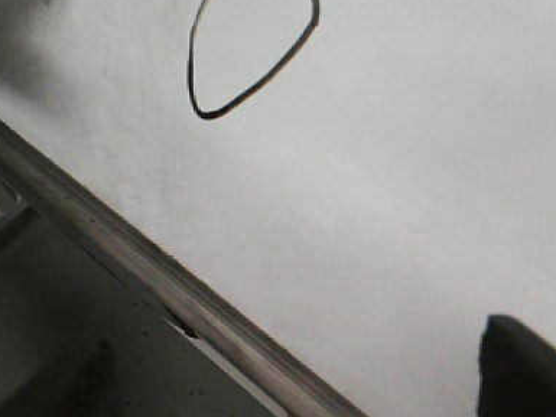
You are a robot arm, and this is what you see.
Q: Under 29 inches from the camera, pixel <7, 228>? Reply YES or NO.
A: NO.
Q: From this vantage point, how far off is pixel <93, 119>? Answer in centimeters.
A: 35.3 centimeters from the camera.
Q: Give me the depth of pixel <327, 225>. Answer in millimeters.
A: I'd say 279 millimeters.
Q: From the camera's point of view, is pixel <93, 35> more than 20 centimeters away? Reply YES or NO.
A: YES.
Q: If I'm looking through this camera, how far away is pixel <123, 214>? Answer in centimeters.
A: Maybe 34.8 centimeters.
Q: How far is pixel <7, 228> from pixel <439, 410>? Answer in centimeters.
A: The distance is about 141.3 centimeters.
